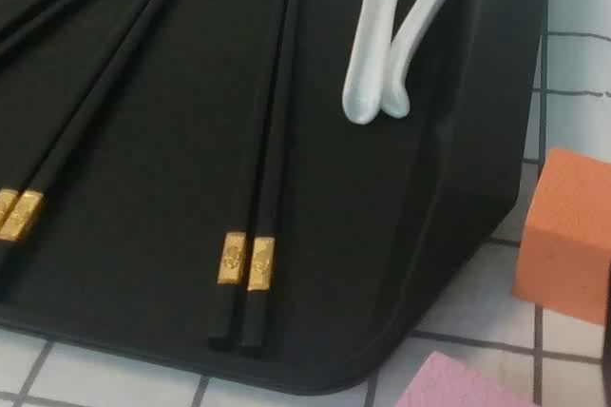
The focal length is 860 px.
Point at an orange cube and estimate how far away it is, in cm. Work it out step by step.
Position in the image: (585, 225)
Endpoints: (564, 313), (605, 161)
Size in pixels = sqrt((605 - 564)**2 + (313 - 161)**2) = 157 px
Real size ~ 5.3 cm
Distance = focal length * real size / size in pixels = 860 * 5.3 / 157 = 29.0 cm
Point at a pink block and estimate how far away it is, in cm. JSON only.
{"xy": [470, 405], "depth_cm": 23.1}
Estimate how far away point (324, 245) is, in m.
0.304
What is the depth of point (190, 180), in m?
0.327
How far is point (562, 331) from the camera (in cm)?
28.4
